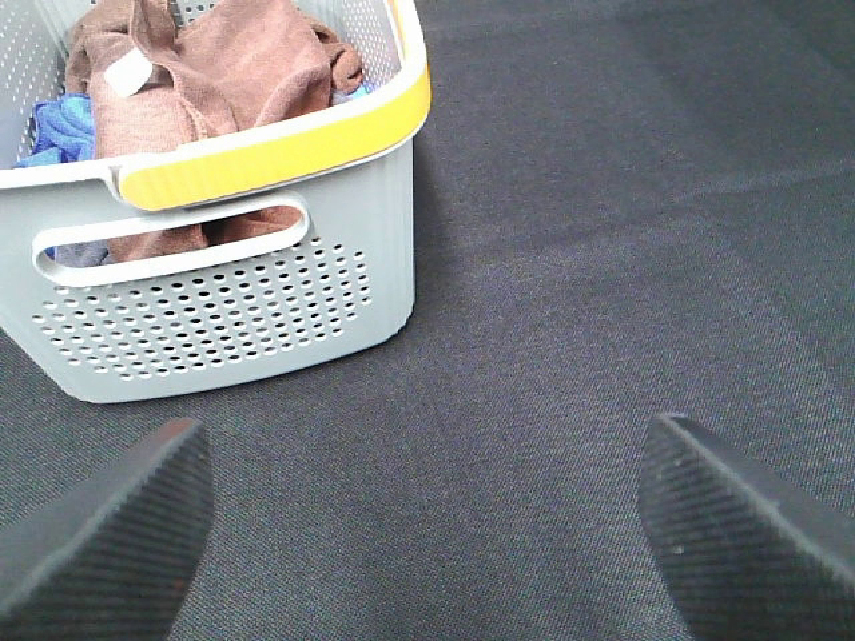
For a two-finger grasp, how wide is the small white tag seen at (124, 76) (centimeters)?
about 3.3 centimeters
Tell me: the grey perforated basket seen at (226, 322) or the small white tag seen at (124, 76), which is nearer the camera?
the grey perforated basket
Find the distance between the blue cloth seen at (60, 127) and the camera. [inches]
about 18.5 inches
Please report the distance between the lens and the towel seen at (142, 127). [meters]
about 0.447 meters
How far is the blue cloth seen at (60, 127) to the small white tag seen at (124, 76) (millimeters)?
about 57 millimeters
